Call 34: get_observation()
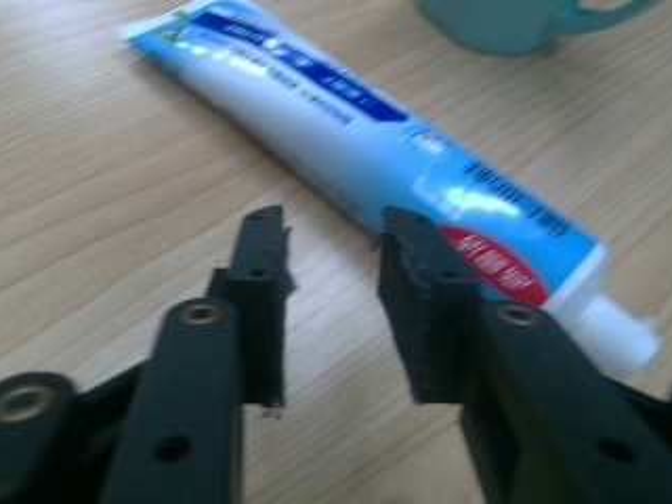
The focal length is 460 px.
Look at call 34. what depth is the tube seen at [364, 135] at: 13.9 cm.
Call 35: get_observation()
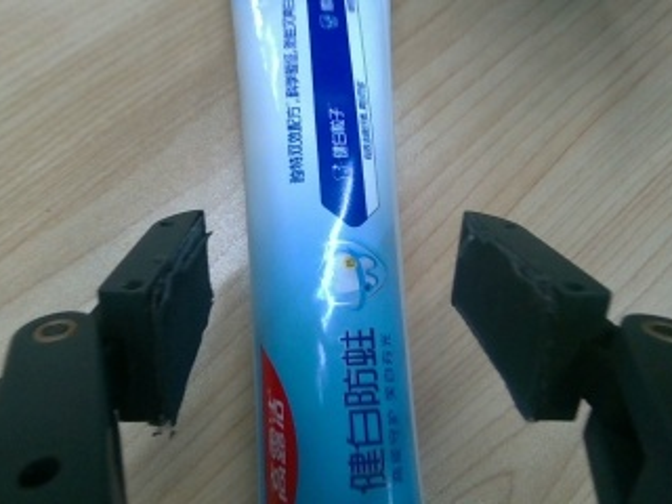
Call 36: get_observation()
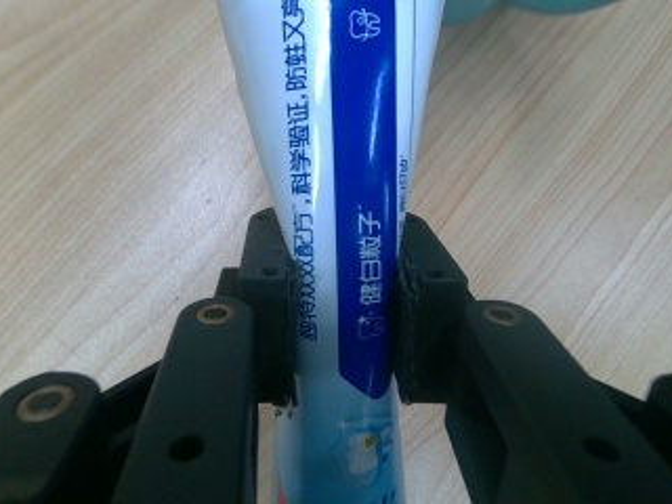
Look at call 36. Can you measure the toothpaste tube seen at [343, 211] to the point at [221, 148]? 11.3 cm.
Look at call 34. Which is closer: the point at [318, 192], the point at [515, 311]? The point at [515, 311].
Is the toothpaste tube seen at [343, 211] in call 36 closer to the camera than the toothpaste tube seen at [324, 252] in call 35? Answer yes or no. Yes.
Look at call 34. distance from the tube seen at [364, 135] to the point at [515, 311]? 7.9 cm.
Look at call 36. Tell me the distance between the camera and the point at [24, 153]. 16.7 cm.
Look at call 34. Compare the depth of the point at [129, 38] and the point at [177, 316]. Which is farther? The point at [129, 38].
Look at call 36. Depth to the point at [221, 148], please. 17.8 cm.
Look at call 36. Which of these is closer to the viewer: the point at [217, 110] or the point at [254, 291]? The point at [254, 291].
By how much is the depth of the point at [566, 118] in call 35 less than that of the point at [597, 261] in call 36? 3.6 cm.
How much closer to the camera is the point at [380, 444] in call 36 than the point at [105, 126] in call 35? 4.7 cm.
